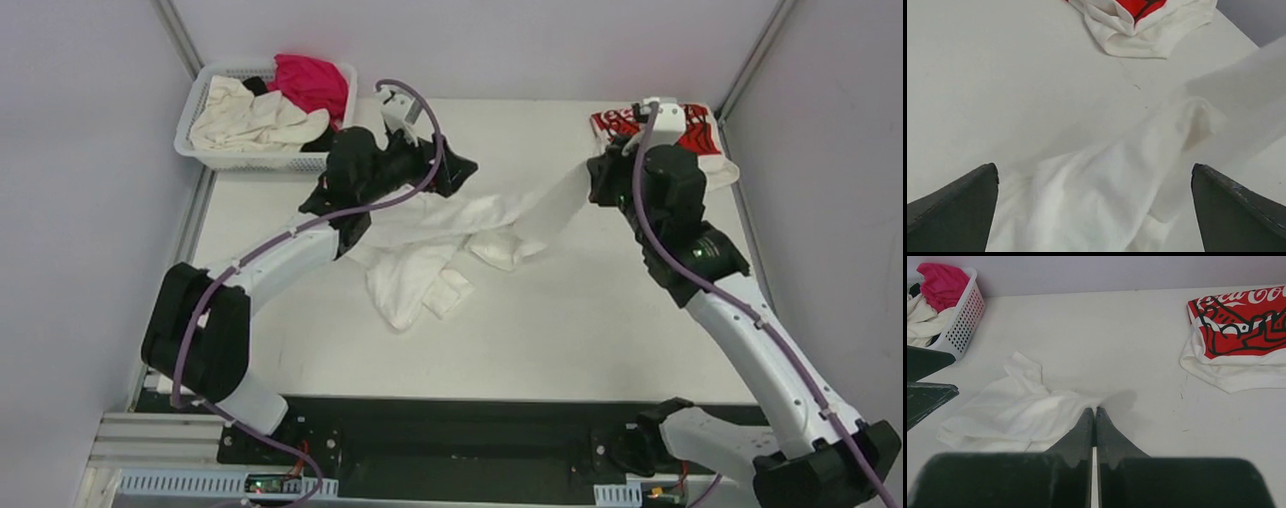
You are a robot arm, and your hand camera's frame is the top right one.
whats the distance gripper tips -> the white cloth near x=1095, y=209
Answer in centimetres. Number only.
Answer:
16.3
